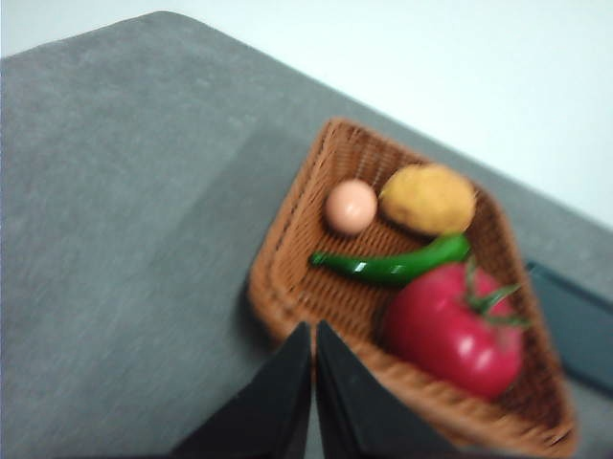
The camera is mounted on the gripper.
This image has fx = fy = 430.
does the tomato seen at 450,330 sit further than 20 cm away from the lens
yes
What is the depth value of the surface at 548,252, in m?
I'd say 0.58 m.
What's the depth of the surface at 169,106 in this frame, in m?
About 0.44 m from the camera.
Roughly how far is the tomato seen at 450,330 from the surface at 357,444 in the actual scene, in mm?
Just about 182 mm.
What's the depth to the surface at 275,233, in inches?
Somewhere near 10 in.
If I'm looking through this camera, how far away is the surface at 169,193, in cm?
Somewhere near 33 cm.
